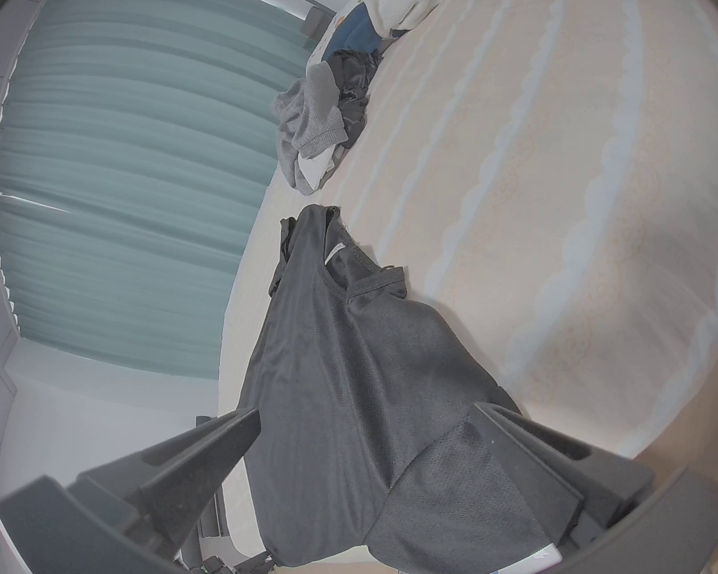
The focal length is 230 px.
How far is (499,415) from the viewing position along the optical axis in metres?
0.070

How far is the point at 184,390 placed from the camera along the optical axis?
6.587 ft

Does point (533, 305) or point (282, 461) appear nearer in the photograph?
point (533, 305)

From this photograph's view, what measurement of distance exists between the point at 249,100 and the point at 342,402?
1.673 m

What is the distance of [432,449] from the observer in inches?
4.29

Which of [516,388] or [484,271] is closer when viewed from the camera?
[516,388]

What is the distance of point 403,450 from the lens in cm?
13.4

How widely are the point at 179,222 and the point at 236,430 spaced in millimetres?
1836

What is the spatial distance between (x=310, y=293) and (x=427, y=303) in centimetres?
18.3

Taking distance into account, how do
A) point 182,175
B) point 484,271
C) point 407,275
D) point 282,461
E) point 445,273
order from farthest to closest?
point 182,175, point 282,461, point 407,275, point 445,273, point 484,271

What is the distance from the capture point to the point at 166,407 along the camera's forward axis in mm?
1764

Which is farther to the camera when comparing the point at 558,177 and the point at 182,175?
the point at 182,175

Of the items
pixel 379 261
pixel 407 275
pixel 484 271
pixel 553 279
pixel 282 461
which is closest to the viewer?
pixel 553 279

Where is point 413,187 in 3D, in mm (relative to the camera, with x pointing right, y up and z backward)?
(49, 91, -198)

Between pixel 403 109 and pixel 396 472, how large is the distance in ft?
1.197

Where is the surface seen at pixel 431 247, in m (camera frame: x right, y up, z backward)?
(0.054, 0.030, -0.167)

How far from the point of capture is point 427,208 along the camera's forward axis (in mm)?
178

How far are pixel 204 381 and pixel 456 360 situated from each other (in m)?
2.989

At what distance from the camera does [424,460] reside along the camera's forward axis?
4.36 inches

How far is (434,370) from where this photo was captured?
12.5 cm

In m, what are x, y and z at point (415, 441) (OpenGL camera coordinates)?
(0.036, -0.097, -0.126)

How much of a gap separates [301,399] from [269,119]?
160.1 cm

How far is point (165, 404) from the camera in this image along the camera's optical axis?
1.776 metres
